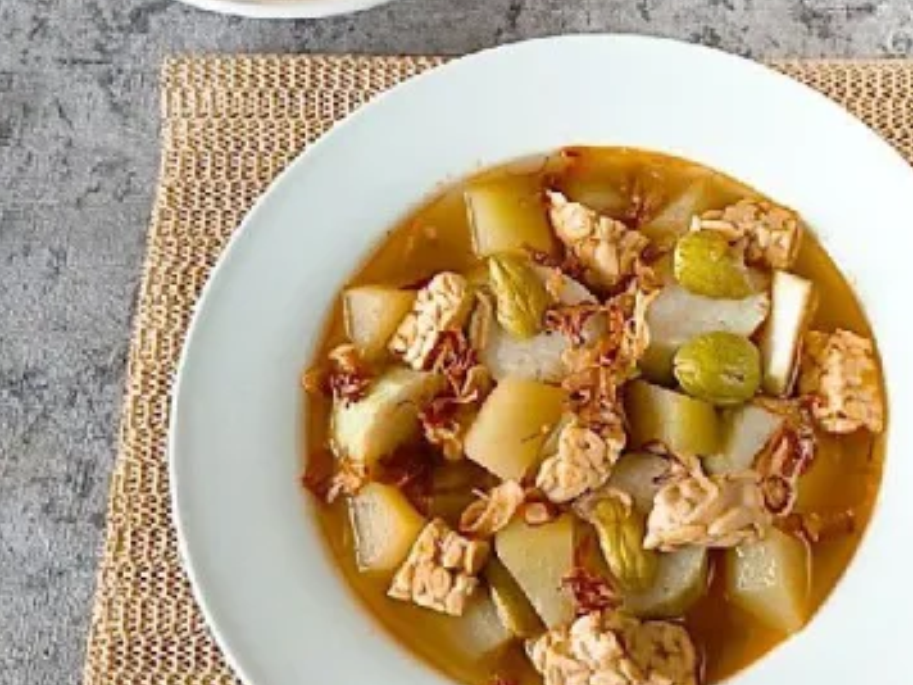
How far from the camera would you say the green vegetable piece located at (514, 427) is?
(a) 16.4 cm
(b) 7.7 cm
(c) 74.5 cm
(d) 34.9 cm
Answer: (c)
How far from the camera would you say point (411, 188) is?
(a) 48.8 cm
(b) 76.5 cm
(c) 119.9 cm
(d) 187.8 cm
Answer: (b)
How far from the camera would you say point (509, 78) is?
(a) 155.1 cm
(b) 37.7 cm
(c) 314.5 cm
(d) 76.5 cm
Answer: (d)
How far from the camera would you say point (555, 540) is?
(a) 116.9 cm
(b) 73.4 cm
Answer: (b)
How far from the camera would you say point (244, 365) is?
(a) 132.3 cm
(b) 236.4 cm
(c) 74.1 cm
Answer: (c)
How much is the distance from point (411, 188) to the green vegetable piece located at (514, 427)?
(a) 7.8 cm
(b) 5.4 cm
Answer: (a)
